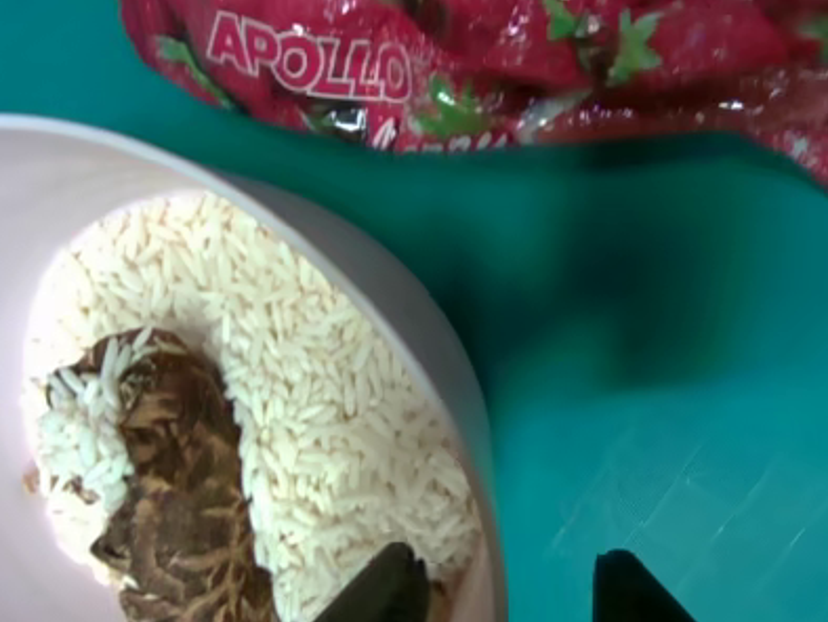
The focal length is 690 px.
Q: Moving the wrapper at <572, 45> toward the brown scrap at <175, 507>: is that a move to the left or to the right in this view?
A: left
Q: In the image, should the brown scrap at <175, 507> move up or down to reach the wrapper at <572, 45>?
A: up
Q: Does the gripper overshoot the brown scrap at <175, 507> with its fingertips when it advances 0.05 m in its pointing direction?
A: yes
